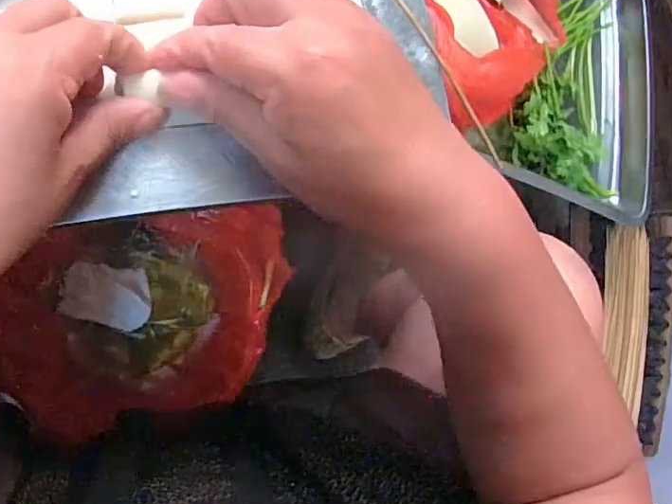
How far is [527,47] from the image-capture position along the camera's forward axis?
22.20 inches

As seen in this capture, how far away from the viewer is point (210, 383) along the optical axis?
517 mm

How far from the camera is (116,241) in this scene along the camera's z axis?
0.525 m

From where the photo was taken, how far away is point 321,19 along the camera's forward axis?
20.6cm

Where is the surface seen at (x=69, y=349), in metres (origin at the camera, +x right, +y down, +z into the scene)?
(-0.243, 0.091, 0.491)

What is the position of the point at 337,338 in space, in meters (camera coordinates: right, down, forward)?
(0.003, 0.105, 0.719)

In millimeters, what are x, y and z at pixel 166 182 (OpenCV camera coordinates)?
(-75, -32, 252)

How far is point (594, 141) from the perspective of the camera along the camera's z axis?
2.010 ft

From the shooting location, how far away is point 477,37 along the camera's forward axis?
1.678 ft

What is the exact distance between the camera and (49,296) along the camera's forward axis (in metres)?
0.479

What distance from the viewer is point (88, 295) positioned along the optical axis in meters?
0.496

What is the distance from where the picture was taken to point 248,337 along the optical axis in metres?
0.519
